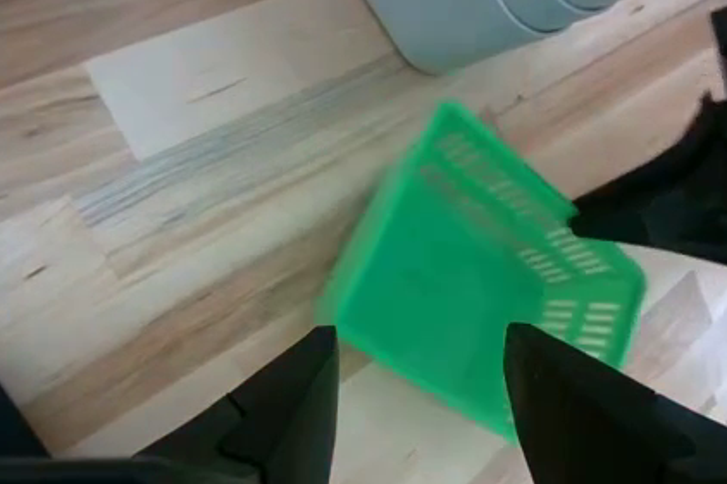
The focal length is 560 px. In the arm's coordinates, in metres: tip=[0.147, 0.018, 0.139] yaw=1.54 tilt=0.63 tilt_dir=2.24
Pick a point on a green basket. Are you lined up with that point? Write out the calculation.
Green basket: at (466, 262)
Where the gripper would land if it went straight down: (225, 310)
Offset right in the picture: about 0.124 m
Offset up in the picture: about 0.022 m
Picture right, in the arm's axes = (cos(yaw), sin(yaw)) = (cos(1.54), sin(1.54)) = (0.031, 1.000)
Picture up, in the arm's axes = (-sin(yaw), cos(yaw)) = (-1.000, 0.031)
Move = offset right * picture right + offset up * picture up = 0.124 * (0.031, 1.000) + 0.022 * (-1.000, 0.031) = (-0.018, 0.125) m
Goal = tip + move = (0.147, 0.018) + (-0.018, 0.125) = (0.129, 0.143) m
Distance to move = sqrt((-0.018)^2 + 0.125^2) = 0.126 m
Lined up (within 0.02 m)? 0.126 >= 0.02, so no
